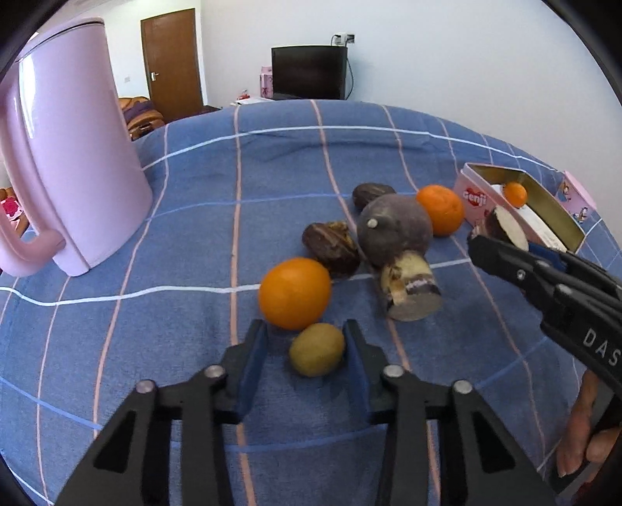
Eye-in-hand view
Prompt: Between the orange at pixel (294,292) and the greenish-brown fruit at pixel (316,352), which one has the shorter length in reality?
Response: the greenish-brown fruit

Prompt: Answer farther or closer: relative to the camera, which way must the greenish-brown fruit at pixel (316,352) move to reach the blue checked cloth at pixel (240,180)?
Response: farther

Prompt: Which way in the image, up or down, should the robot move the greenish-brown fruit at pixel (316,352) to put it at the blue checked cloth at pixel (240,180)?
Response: up

